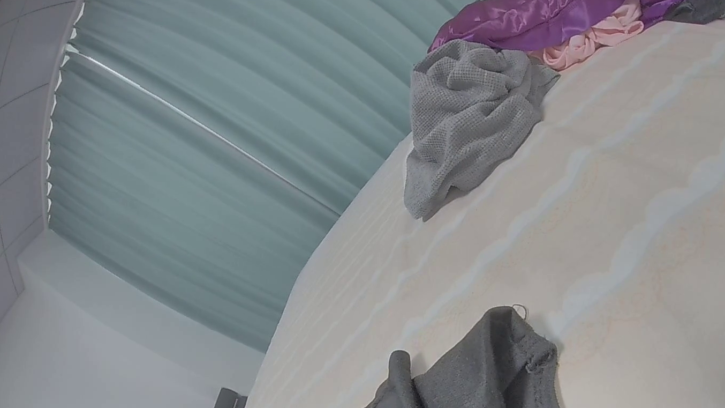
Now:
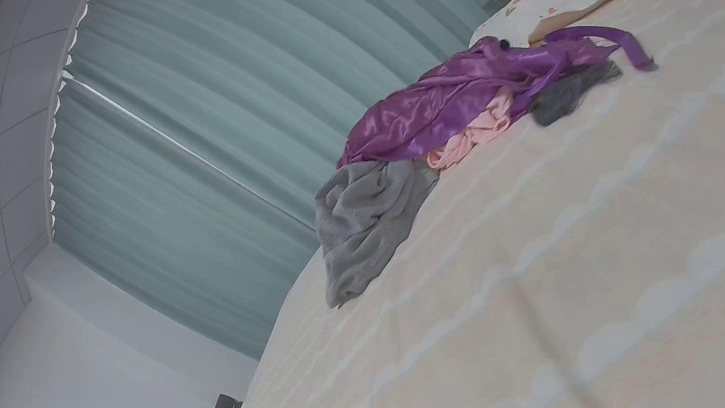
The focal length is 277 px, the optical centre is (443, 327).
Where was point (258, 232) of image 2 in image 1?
[268, 210]
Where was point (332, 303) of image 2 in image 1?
[423, 206]
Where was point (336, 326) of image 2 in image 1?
[439, 230]
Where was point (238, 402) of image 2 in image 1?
[241, 395]
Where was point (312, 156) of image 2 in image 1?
[331, 127]
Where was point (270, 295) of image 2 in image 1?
[278, 280]
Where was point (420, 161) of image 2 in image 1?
[535, 57]
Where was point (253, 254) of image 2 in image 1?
[260, 234]
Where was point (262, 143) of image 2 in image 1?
[276, 112]
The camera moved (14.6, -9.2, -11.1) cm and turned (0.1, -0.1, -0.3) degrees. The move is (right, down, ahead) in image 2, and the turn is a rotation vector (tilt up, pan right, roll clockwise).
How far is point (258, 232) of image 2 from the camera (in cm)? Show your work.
Same point in image 1: (268, 210)
Lens distortion: too large to triangulate
Depth by eye ~ 153.9 cm
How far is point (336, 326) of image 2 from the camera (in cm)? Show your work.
Same point in image 1: (439, 230)
Lens distortion: small
With the camera's turn undone = (439, 230) rotated by (-0.1, 0.1, 0.3) degrees = (440, 231)
Parallax in x = 440 - 336 = 104 px
Pixels from centre = 440 - 443 = -3 px
Depth = (focal length * move right - pixels from centre * move ahead) / parallax = (277 * 14.6 - (-3) * (-11.1)) / 104 = (4044.2 - 33.3) / 104 = 4010.9 / 104 = 38.6 cm
